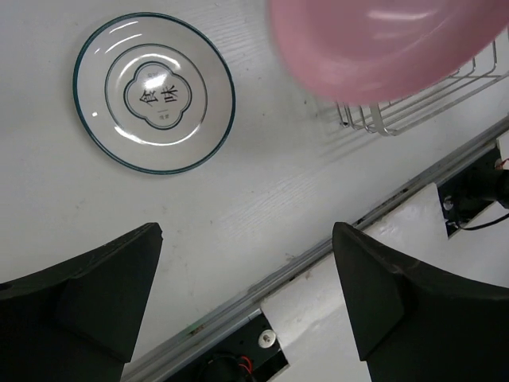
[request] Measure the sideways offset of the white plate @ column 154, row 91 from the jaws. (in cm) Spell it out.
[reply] left eleven centimetres
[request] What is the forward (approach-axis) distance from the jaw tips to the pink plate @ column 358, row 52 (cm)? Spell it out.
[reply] sixteen centimetres
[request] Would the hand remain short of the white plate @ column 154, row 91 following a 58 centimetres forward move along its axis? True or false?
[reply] false
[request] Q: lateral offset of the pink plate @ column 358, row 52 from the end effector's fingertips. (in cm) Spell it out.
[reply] right nine centimetres
